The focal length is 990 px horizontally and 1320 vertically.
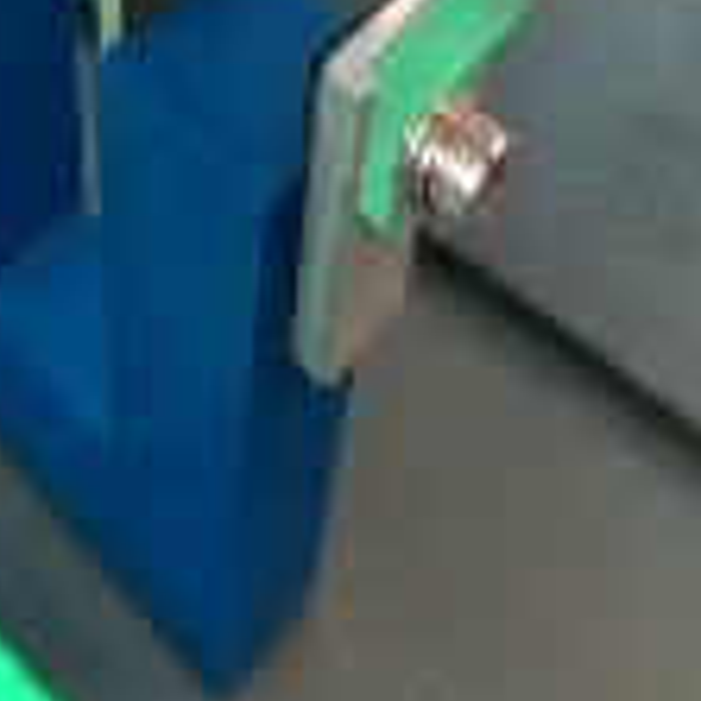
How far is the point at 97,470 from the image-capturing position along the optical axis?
19.6 centimetres

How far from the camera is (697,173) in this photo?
9.53 inches

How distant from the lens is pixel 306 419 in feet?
0.561

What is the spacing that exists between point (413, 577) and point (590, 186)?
0.084m

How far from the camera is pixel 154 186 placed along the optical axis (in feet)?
0.467

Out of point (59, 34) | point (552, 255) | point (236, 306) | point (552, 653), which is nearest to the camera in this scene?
point (236, 306)

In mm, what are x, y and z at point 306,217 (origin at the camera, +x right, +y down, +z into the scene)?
(-6, -13, 133)

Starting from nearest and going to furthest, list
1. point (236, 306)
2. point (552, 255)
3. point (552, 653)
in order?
point (236, 306)
point (552, 653)
point (552, 255)

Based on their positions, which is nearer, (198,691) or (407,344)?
(198,691)

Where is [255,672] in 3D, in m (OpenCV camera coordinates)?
(-0.019, 0.050, 0.200)

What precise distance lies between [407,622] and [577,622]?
0.036 meters

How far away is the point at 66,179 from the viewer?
0.211 m

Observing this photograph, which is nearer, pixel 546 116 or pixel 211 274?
pixel 211 274

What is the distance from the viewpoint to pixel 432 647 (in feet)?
0.688

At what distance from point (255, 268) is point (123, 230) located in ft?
0.098

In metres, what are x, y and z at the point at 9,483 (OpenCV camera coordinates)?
(-0.077, 0.022, 0.215)

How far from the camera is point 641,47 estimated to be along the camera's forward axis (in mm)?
247

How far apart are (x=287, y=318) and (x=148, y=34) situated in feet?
0.122

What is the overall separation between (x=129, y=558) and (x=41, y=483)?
0.025 metres

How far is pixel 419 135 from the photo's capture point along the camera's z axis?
120 mm

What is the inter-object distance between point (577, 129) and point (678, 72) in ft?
0.076

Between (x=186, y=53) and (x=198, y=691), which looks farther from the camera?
(x=198, y=691)

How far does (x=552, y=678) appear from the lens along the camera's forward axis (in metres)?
0.210
